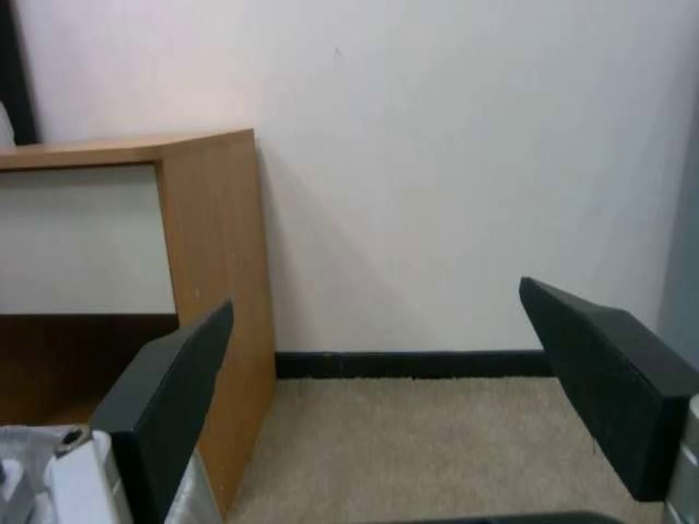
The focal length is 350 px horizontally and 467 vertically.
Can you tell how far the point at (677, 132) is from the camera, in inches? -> I'd say 25.6 in.
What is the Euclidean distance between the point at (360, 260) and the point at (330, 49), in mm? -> Estimated: 320 mm.
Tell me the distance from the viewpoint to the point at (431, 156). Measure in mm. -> It's 701 mm away.
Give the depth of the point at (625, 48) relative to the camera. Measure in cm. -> Maybe 62.7 cm.
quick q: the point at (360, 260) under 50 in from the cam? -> Yep
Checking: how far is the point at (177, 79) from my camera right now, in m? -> It's 0.708 m away.
